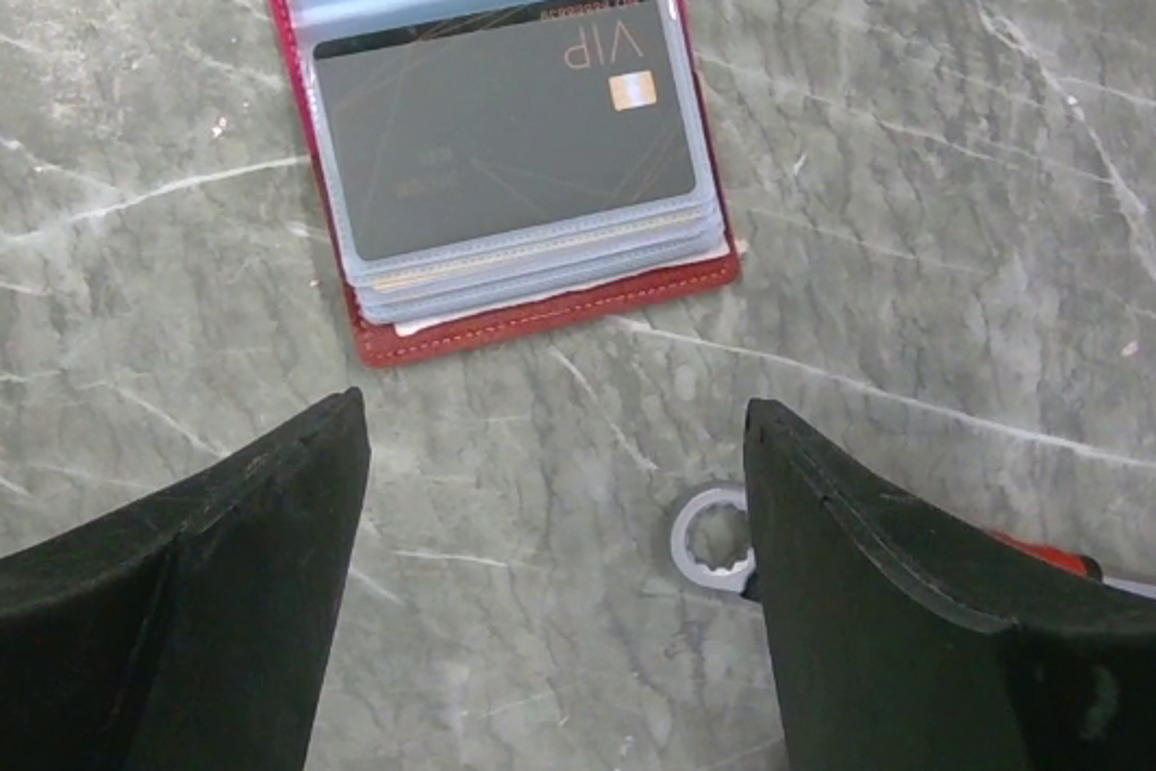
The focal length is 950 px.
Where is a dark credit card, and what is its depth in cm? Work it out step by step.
Location: (503, 109)
Edges: (326, 156), (675, 83)
Apparent size = √((675 - 326)² + (156 - 83)²) = 357 px
True size ≈ 8.7 cm
Depth = focal length · true size / apparent size = 950 · 8.7 / 357 = 23.2 cm
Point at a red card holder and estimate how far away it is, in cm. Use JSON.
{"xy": [668, 283], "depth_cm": 25.6}
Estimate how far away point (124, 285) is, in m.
0.242
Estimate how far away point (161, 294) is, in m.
0.243
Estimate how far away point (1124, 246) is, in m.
0.284
